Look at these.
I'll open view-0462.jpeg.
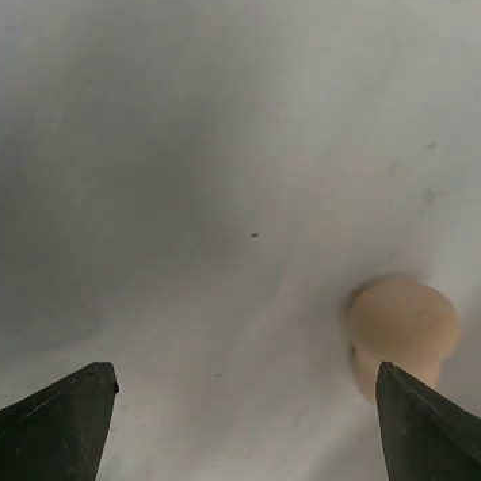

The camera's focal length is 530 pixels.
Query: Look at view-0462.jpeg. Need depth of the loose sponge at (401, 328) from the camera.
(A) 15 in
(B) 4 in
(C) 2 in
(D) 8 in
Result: D
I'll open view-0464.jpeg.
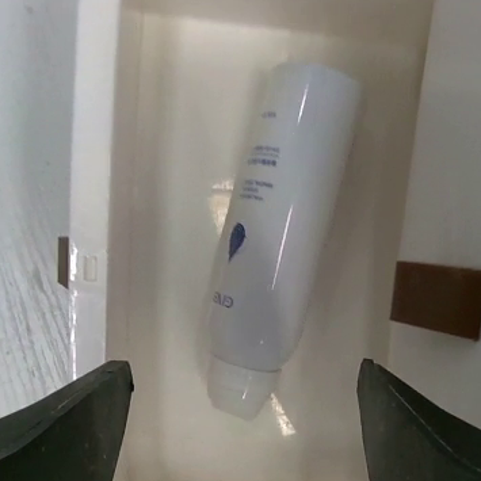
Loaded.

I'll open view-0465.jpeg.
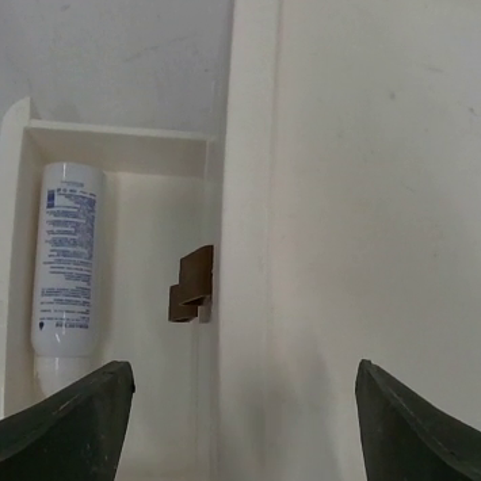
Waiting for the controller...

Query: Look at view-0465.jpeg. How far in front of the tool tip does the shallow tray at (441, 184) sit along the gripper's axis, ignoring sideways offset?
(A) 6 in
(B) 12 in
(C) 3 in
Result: C
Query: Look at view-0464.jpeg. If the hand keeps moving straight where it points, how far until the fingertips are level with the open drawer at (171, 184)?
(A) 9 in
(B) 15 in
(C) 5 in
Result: C
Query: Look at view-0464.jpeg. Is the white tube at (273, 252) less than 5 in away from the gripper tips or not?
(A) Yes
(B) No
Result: A
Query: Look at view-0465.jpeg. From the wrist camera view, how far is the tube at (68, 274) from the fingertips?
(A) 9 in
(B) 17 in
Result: A
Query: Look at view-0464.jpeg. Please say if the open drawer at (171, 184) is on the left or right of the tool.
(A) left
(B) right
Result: A
